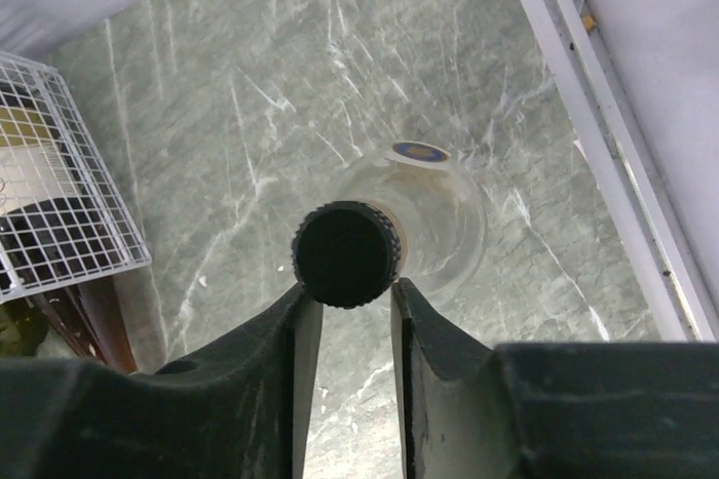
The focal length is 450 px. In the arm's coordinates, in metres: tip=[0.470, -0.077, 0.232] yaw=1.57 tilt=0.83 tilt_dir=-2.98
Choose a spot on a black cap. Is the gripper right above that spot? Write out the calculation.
Black cap: at (346, 248)
Going straight down, the gripper lands at: (356, 286)
Error right in the image ≈ 0.004 m
Error up in the image ≈ 0.016 m
Image right, in the arm's axes = (cos(yaw), sin(yaw)) = (cos(1.57), sin(1.57)) = (0.001, 1.000)
Image up, in the arm's axes = (-sin(yaw), cos(yaw)) = (-1.000, 0.001)
Move = error right * image right + error up * image up = 0.004 * (0.001, 1.000) + 0.016 * (-1.000, 0.001) = (-0.016, 0.004) m
Goal = tip + move = (0.470, -0.077) + (-0.016, 0.004) = (0.454, -0.073) m
Length of the move = sqrt((-0.016)^2 + 0.004^2) = 0.016 m
Lined up (within 0.02 m)? 0.016 < 0.02, so yes
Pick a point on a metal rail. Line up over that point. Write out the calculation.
Metal rail: at (613, 161)
Going straight down, the gripper lands at: (356, 286)
Error right in the image ≈ 0.152 m
Error up in the image ≈ 0.061 m
Image right, in the arm's axes = (cos(yaw), sin(yaw)) = (cos(1.57), sin(1.57)) = (0.001, 1.000)
Image up, in the arm's axes = (-sin(yaw), cos(yaw)) = (-1.000, 0.001)
Move = error right * image right + error up * image up = 0.152 * (0.001, 1.000) + 0.061 * (-1.000, 0.001) = (-0.061, 0.152) m
Goal = tip + move = (0.470, -0.077) + (-0.061, 0.152) = (0.409, 0.075) m
Length of the move = sqrt((-0.061)^2 + 0.152^2) = 0.164 m
Lined up already (within 0.02 m)? 0.164 >= 0.02, so no
